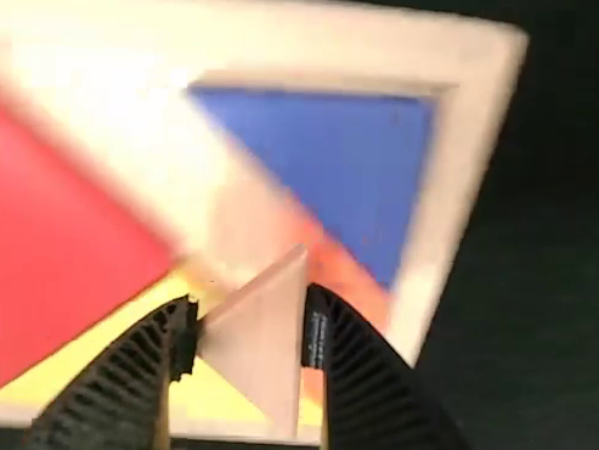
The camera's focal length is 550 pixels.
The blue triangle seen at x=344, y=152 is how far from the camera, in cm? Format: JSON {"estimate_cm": 11.9}
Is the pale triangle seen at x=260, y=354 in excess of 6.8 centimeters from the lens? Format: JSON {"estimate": true}
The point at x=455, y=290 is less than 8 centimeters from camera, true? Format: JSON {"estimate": false}
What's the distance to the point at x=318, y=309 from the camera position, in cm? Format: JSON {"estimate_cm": 11.9}
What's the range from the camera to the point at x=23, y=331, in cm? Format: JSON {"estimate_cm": 13.4}
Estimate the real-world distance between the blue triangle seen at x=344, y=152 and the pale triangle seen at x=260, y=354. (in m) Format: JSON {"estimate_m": 0.048}
